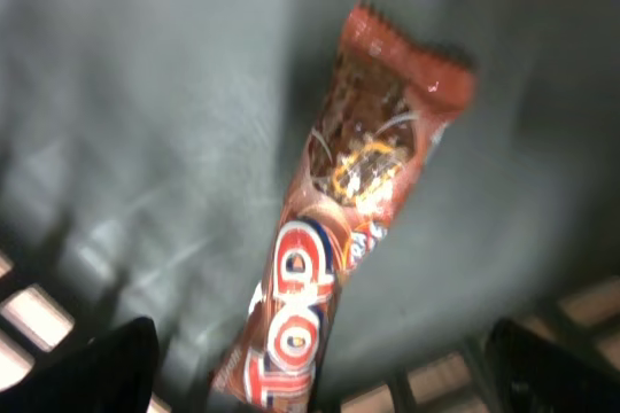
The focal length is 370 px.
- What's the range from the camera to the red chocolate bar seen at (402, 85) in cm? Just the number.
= 13.0
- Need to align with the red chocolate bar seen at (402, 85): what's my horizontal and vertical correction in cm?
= right: 3.0 and up: 5.3
